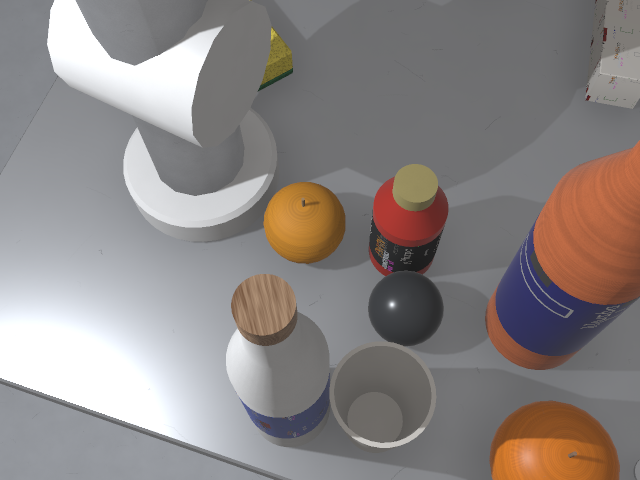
Can you tell if the bottle at (278, 362) is more than 20 cm away from the camera?
1) Yes 2) No
1
quick q: the ball at (405, 308) under 30 cm from the cam?
1) Yes 2) No
2
I'd like the distance from the camera to the cup at (382, 396).
1) 54 cm 2) 31 cm
1
